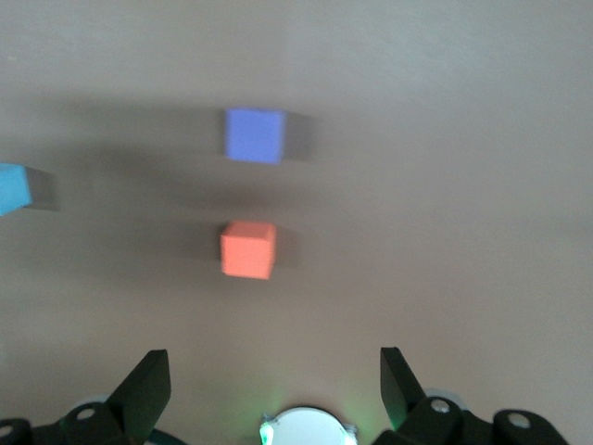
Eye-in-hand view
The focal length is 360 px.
**The gripper should point straight at the blue block at (254, 130). How far must it move in each in-plane direction, in inches? No need to be exact.**
2 to the left, 6 up

**The orange block at (247, 241): nearer than 18 in to the end effector's fingertips? Return a boolean.**
True

**If we only count the gripper's forward direction, how far is the blue block at (254, 130) from the fingertips, in inches? No need to be exact.**
11

